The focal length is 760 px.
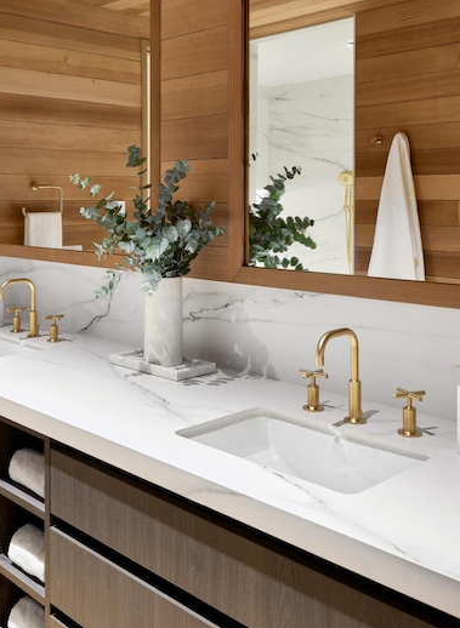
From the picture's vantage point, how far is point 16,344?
2.38m

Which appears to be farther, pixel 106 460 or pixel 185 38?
pixel 185 38

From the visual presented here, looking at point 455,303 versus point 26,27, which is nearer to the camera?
point 455,303

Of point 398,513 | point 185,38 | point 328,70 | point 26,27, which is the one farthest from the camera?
point 26,27

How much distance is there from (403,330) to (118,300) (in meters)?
1.01

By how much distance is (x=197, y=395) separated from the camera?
1725mm

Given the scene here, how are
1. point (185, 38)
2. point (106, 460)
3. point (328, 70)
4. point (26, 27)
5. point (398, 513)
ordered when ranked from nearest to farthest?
point (398, 513) < point (106, 460) < point (328, 70) < point (185, 38) < point (26, 27)

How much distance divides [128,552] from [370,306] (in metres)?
0.74

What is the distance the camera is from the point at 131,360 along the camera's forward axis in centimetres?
199

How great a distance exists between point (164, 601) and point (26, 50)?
207cm

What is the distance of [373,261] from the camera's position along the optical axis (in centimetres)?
168

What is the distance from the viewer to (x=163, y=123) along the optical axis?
2.12 metres

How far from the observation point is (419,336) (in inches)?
64.0

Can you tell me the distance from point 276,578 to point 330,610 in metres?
0.10

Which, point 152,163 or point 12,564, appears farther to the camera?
point 152,163

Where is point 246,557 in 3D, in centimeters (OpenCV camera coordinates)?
(3, 38, 119)

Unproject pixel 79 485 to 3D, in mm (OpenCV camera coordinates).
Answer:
(-305, 347, 1529)

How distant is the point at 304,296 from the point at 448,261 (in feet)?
1.28

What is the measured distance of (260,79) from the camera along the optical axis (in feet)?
6.15

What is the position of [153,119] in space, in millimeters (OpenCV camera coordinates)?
(-219, -558, 2144)

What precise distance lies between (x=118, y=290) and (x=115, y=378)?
0.52m

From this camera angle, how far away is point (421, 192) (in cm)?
157

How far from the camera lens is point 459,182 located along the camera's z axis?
1503mm
